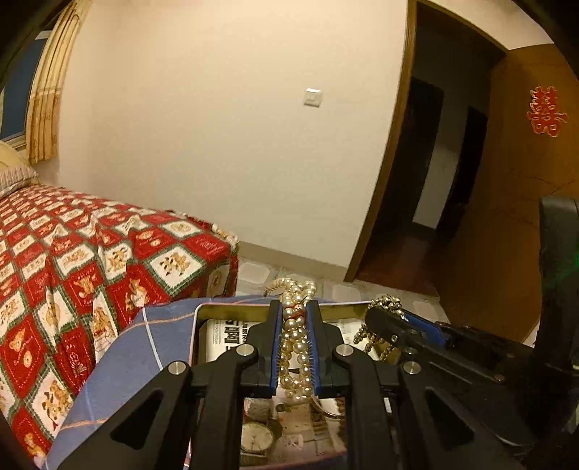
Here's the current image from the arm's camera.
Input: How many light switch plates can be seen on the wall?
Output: Just one
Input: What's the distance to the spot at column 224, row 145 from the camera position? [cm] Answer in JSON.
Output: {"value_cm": 115.3}
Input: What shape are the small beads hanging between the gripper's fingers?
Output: Round, like little balls
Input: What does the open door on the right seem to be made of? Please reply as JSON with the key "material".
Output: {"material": "wood"}
